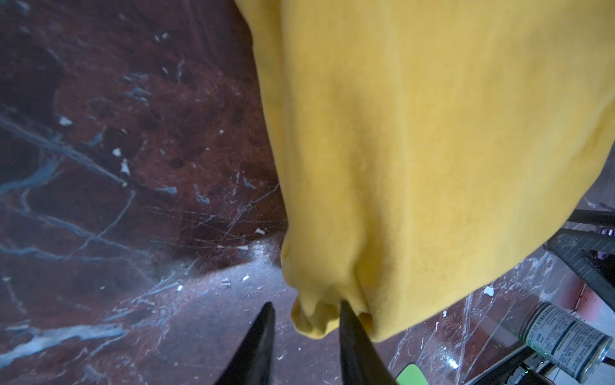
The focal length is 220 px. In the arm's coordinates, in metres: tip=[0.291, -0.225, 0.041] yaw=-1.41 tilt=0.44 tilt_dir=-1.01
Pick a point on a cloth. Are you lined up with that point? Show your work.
Cloth: pixel (440, 110)
Spot straight below the gripper: (280, 270)
Error right in the image ~ 0.063 m
Error up in the image ~ 0.081 m
Image right, in the arm's axes = (cos(yaw), sin(yaw)) = (cos(-1.41), sin(-1.41)) = (0.160, -0.987)
Image up, in the arm's axes = (-sin(yaw), cos(yaw)) = (0.987, 0.160)
Move = error right * image right + error up * image up = 0.063 * (0.160, -0.987) + 0.081 * (0.987, 0.160) = (0.090, -0.049) m
Goal = tip + move = (0.291, -0.225) + (0.090, -0.049) = (0.381, -0.274) m
Length of the move = sqrt(0.090**2 + (-0.049)**2) = 0.102 m
Lined up (within 0.02 m)? 0.102 >= 0.02, so no
